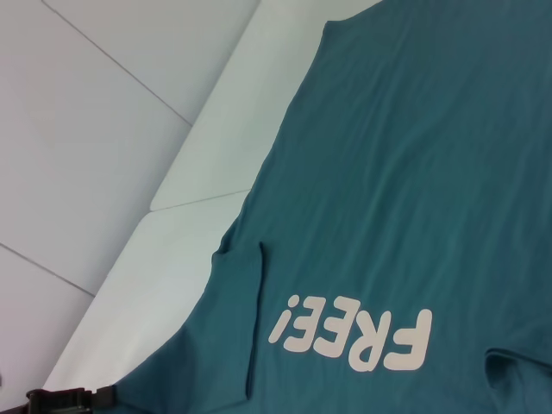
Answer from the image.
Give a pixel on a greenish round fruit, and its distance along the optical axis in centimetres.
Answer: not in the image
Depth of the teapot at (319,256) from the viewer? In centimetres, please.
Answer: not in the image
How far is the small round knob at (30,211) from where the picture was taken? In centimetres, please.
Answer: not in frame
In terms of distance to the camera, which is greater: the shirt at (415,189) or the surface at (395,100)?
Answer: surface at (395,100)
